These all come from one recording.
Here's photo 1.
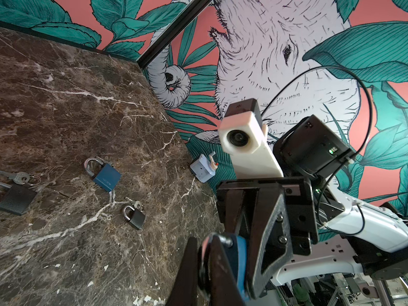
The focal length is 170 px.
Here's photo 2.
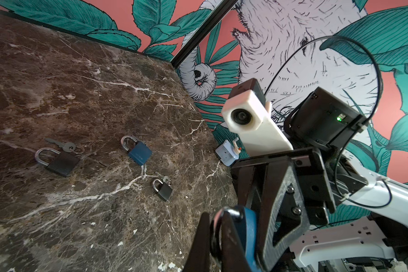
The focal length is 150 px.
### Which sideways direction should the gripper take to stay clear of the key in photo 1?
right

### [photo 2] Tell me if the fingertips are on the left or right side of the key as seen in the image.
right

